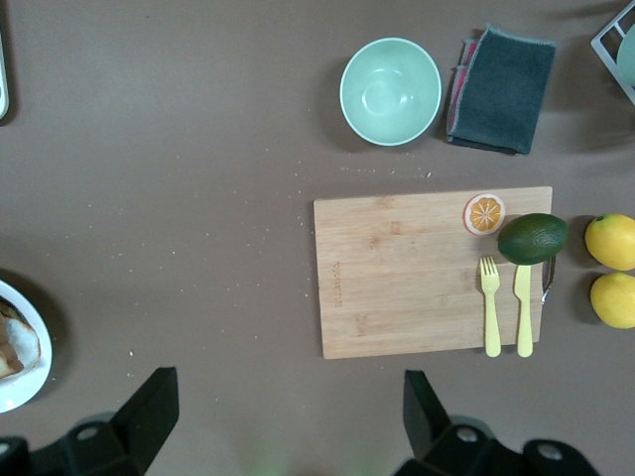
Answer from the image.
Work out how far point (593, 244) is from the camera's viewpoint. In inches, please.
20.8 inches.
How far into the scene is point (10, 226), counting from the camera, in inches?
20.4 inches.
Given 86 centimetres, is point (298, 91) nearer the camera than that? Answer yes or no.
Yes.
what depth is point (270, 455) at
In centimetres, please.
62.1 centimetres.
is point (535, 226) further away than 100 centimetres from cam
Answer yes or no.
No.
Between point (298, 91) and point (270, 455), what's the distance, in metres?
0.560 metres.
